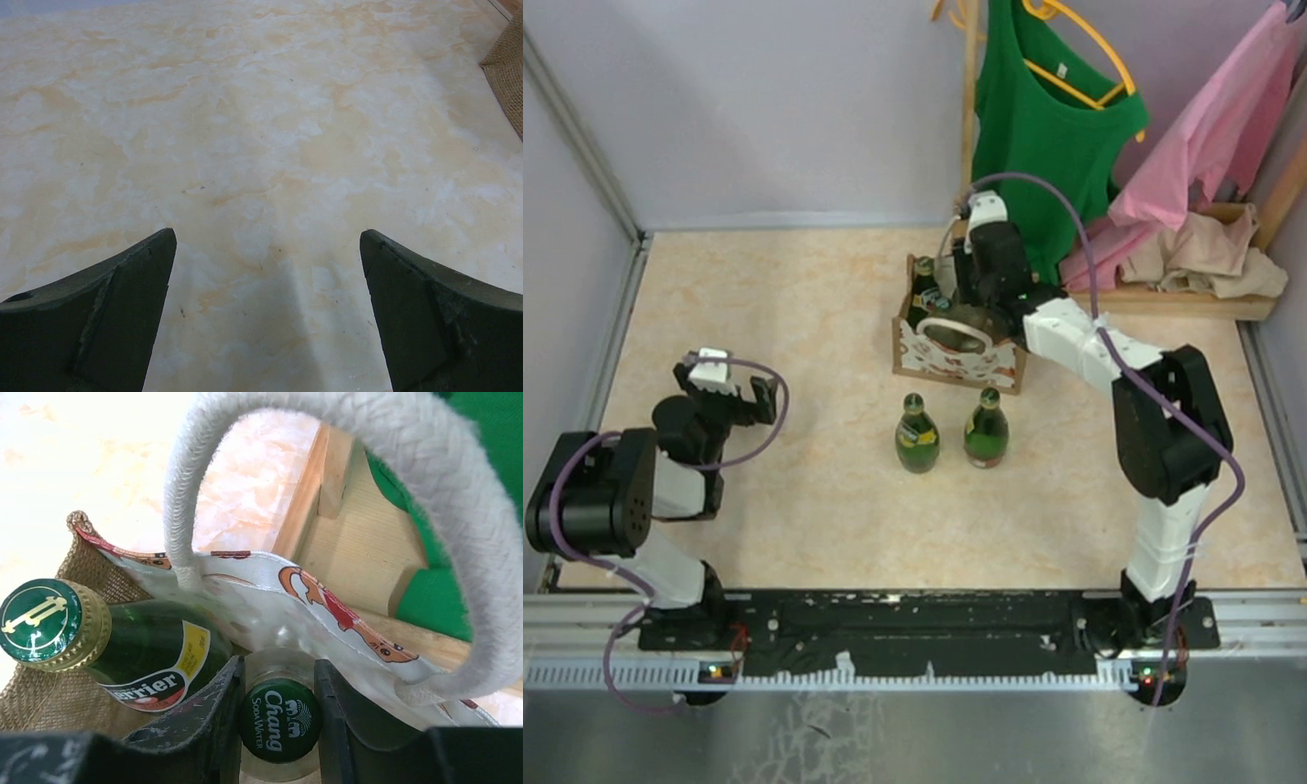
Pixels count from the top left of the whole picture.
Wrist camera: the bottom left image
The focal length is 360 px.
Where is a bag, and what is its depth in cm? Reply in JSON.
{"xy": [46, 704], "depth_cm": 15.6}
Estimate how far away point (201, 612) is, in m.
0.200
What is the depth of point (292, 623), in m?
0.198
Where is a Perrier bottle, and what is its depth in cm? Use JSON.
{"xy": [137, 658], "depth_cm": 13.9}
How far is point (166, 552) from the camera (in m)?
0.136
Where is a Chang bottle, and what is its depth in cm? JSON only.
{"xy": [279, 720], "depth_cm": 11.2}
